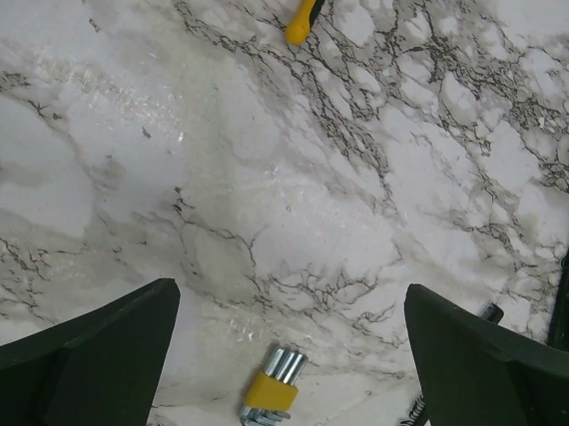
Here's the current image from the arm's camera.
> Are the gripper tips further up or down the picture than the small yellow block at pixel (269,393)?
up
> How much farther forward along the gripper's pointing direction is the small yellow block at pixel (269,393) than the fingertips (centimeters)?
0.7
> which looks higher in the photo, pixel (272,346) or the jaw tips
the jaw tips
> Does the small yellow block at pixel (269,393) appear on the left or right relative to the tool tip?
left
